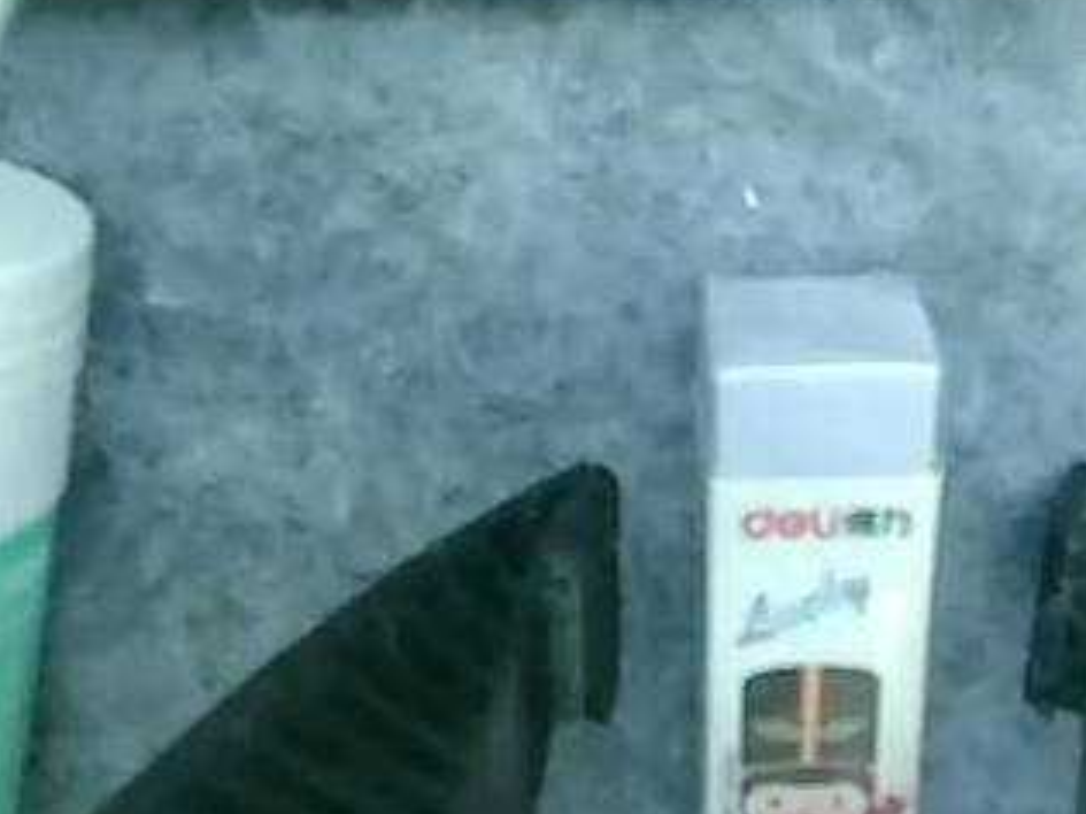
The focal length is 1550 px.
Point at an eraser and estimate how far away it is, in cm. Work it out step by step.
Location: (822, 643)
Endpoints: (705, 661), (926, 663)
Apparent size = √((926 − 705)² + (663 − 661)²) = 221 px
Real size ≈ 1.5 cm
Depth = focal length × real size ÷ apparent size = 1550 × 1.5 ÷ 221 = 10.5 cm
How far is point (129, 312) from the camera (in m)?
0.117
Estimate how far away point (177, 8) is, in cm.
10.8
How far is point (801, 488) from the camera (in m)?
0.103
